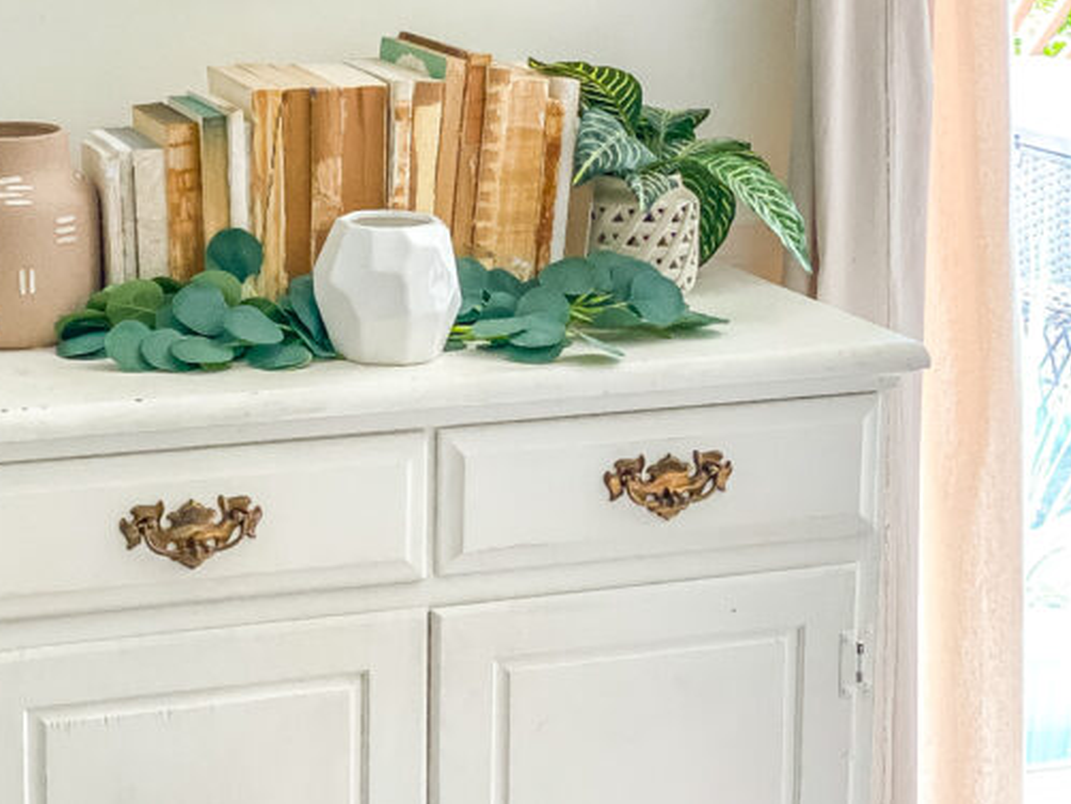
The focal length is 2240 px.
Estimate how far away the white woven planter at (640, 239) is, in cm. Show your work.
Endpoints: (679, 180), (679, 291)
Real span ≈ 11.1 cm
Span in the image = 291 - 180 = 111 px
Distance = focal length × real span / span in the image = 2240 × 11.1 / 111 = 224.0 cm
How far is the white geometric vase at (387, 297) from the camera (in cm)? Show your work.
Endpoints: (384, 209), (384, 367)
Real span ≈ 13.8 cm
Span in the image = 367 - 209 = 158 px
Distance = focal length × real span / span in the image = 2240 × 13.8 / 158 = 195.6 cm
